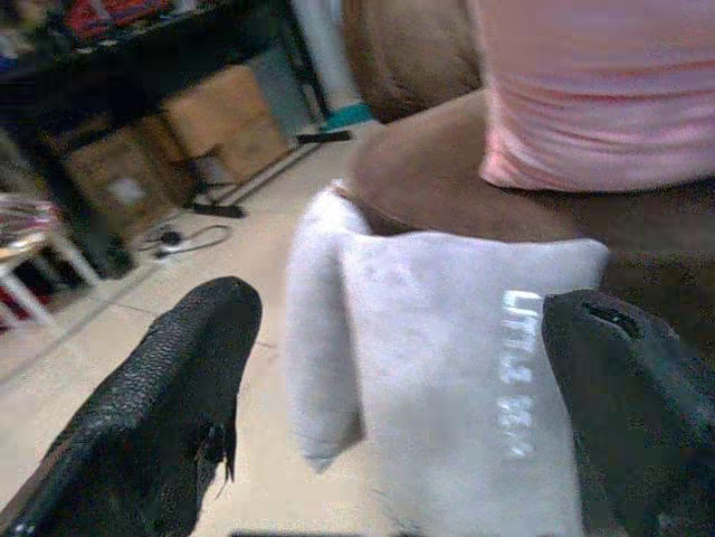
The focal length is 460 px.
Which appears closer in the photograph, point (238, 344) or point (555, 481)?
point (238, 344)

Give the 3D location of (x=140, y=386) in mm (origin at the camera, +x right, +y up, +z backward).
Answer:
(-30, -16, -61)

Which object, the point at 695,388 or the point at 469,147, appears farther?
the point at 469,147

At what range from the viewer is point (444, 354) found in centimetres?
40.2

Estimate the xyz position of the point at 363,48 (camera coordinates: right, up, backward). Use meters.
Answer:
(0.004, 0.355, -0.732)

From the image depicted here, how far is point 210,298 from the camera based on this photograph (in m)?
0.08

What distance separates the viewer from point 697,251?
0.36 metres

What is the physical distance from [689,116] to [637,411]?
1.091 feet

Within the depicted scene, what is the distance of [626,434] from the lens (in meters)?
0.07

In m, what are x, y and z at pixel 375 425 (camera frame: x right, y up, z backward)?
(0.016, -0.172, -0.496)

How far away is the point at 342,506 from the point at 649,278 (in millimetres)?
526

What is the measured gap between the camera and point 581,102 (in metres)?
0.33

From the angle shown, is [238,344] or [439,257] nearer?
[238,344]

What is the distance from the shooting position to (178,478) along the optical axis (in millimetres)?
66

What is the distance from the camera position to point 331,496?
2.267ft

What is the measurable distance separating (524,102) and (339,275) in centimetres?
29.2

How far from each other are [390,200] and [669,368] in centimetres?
51.8

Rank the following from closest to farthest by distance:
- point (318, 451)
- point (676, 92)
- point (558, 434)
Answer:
point (676, 92) < point (558, 434) < point (318, 451)

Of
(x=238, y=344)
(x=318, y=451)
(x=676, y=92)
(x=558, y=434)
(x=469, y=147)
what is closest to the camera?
(x=238, y=344)

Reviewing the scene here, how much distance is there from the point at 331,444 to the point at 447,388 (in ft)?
1.24

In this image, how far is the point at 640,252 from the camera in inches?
14.83

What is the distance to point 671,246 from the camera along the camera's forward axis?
365mm

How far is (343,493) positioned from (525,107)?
1.937 ft
